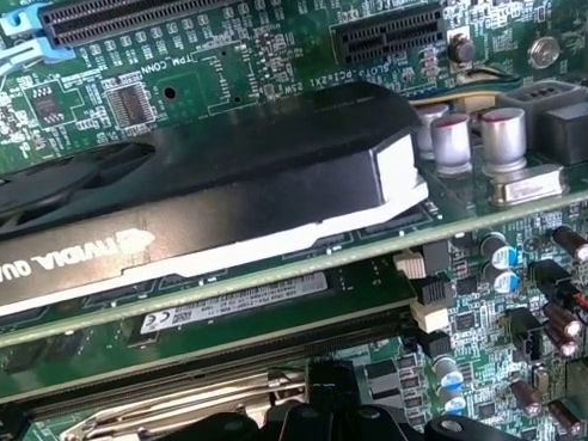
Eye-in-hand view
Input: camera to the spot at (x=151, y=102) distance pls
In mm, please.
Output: 123mm.
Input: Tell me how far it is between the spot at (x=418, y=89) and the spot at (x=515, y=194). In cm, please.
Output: 7.1cm.
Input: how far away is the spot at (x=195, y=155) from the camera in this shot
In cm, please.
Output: 7.7cm.
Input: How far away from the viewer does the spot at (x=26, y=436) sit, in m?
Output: 0.167m.
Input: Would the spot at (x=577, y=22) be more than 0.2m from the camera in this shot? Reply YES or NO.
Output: NO.
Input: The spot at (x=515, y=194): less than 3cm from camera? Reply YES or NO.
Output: NO.
